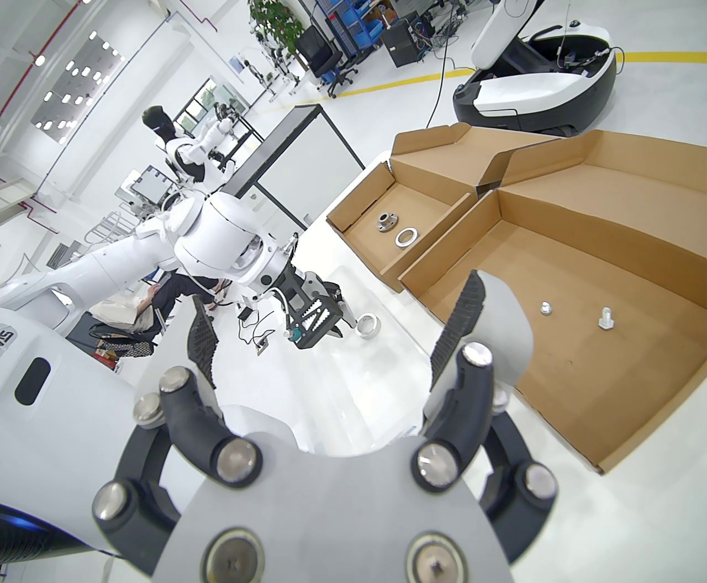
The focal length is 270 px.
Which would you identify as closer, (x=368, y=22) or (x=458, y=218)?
(x=458, y=218)

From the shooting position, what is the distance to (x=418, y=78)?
2.75 metres

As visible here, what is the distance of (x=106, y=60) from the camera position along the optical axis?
4.41 meters

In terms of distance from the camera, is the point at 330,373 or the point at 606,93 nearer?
the point at 330,373

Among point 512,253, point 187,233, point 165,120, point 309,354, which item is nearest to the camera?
point 187,233

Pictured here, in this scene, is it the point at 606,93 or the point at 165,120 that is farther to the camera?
the point at 165,120

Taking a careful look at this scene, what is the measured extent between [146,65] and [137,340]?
5425 mm

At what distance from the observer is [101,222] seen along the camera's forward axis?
518.1 cm

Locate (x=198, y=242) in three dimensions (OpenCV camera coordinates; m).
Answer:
(-0.179, -0.052, 0.333)

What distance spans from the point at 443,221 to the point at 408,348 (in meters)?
0.23

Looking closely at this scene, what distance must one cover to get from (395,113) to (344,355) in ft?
9.49

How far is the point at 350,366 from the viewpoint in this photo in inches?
19.31

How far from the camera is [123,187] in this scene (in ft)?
16.78

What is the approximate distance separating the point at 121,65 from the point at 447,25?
562.9cm

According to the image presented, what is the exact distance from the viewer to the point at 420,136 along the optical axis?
2.227ft

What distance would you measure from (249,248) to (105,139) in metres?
6.87

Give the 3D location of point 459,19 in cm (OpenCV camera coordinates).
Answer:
(143.3, -313.9, 287.8)

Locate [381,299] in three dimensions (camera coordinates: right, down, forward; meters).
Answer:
(0.081, 0.033, 0.530)

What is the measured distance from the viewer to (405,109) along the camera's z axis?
2554 mm

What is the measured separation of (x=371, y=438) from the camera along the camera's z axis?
397 millimetres

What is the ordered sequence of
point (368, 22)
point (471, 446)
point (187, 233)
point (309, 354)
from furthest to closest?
point (368, 22), point (309, 354), point (187, 233), point (471, 446)

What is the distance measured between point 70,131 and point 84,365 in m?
7.11

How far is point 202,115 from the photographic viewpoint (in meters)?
5.02
